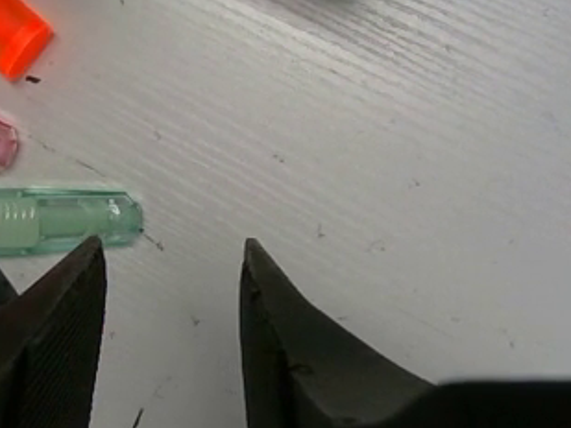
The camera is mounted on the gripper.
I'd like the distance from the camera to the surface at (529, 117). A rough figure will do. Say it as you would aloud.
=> Twenty-seven centimetres
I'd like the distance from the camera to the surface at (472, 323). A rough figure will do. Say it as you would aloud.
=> Twenty-eight centimetres
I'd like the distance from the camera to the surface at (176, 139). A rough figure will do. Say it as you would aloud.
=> Twenty-seven centimetres
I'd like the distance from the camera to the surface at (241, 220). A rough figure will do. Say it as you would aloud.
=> Twenty-seven centimetres
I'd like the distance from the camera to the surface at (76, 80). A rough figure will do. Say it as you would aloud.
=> Twenty-seven centimetres
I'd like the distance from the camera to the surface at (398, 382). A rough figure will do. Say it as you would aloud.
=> Eight centimetres
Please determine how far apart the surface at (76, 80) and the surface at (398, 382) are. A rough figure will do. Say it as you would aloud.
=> Twenty-two centimetres
